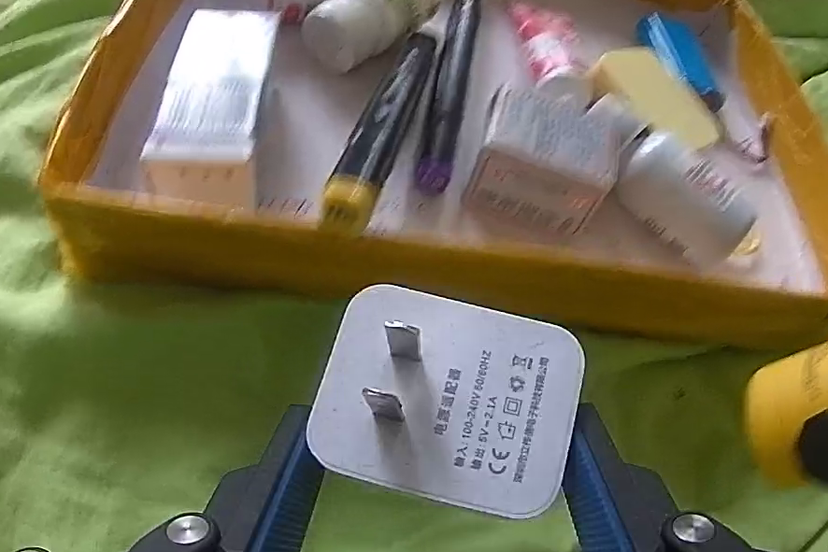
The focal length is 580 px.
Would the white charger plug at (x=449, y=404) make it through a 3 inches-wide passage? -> yes
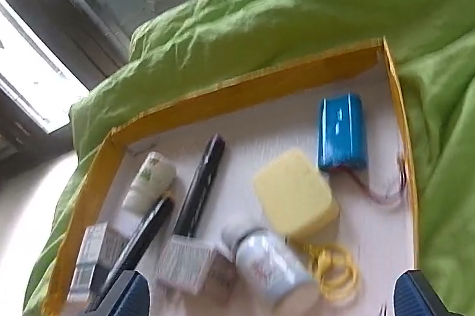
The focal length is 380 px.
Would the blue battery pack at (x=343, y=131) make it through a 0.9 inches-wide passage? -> no
